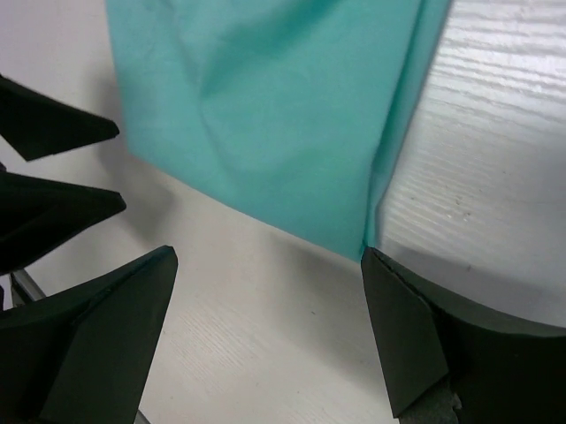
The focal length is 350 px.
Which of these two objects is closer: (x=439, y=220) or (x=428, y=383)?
(x=428, y=383)

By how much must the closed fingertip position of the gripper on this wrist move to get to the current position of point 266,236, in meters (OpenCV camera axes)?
(-0.004, -0.005, 0.066)

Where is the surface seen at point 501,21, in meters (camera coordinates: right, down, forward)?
(0.079, -0.071, 0.124)

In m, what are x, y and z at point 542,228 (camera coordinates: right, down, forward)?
(0.097, 0.004, 0.128)

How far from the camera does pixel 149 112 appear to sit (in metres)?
0.23

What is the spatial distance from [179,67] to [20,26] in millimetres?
321

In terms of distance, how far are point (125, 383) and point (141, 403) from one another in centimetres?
33.3

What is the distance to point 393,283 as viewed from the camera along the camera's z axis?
0.364 ft

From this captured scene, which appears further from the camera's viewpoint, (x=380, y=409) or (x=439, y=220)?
(x=380, y=409)

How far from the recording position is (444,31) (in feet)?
0.45

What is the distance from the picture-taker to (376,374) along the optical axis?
18.5 cm

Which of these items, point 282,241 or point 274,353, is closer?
point 282,241

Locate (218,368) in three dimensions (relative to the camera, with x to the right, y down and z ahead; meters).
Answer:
(-0.051, 0.121, 0.275)

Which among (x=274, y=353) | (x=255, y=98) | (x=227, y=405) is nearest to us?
(x=255, y=98)

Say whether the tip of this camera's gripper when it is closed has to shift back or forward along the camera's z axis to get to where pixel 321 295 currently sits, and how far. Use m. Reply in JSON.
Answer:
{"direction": "forward", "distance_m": 0.048}

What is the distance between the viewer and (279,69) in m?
0.17

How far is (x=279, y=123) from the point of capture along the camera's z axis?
0.18 meters

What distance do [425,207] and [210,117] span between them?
0.12m

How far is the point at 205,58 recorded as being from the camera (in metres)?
0.19

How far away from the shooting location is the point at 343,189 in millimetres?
163

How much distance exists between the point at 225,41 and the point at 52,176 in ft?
1.13

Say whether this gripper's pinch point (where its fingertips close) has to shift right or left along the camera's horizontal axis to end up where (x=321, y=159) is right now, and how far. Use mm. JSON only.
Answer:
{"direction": "right", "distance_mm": 25}

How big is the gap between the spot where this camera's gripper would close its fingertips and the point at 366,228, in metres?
0.05

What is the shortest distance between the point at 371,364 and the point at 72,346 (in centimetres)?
15.3

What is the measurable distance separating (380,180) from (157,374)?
0.30 metres

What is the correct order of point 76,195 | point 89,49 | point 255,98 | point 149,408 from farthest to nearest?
point 149,408 > point 89,49 > point 76,195 > point 255,98

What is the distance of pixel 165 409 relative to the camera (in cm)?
34.6
